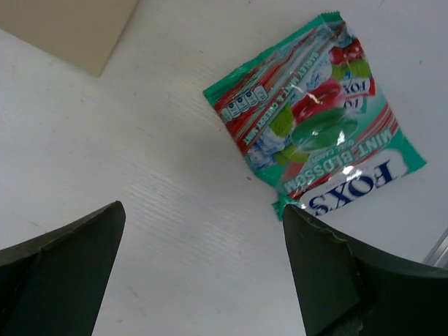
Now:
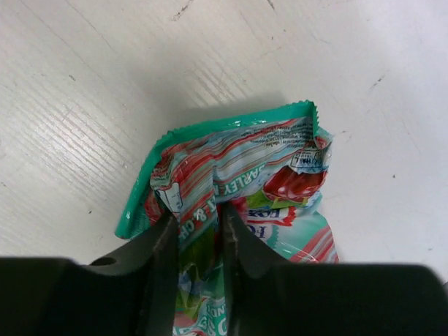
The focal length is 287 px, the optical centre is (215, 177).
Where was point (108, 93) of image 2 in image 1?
[221, 56]
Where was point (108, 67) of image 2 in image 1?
[219, 42]
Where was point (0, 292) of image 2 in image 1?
on the gripper
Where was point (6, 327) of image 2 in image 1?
on the gripper
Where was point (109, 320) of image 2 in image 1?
on the gripper
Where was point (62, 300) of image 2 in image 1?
on the gripper
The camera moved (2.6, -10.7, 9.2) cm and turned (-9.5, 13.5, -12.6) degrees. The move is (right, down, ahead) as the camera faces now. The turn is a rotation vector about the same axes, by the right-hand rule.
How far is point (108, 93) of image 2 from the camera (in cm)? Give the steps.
In image 1: (221, 56)
Lens distortion: small
With the camera's turn undone = (221, 56) rotated by (9.5, -13.5, 12.6) degrees = (185, -10)
Parallax in y = -10 − 93 = -103 px
Pixels from centre = -10 − 177 = -187 px
Depth = (focal length × move down − pixels from centre × move ahead) / parallax = (287 × (-10.7) − (-187) × 9.2) / (-103) = (-3070.9 − (-1720.4)) / (-103) = -1350.5 / (-103) = 13.1 cm
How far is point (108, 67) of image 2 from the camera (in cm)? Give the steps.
In image 1: (219, 42)
Lens distortion: small
With the camera's turn undone = (219, 42) rotated by (9.5, -13.5, 12.6) degrees = (187, -27)
Parallax in y = -27 − 67 = -94 px
Pixels from centre = -27 − 177 = -204 px
Depth = (focal length × move down − pixels from centre × move ahead) / parallax = (287 × (-10.7) − (-204) × 9.2) / (-94) = (-3070.9 − (-1876.8)) / (-94) = -1194.1 / (-94) = 12.7 cm
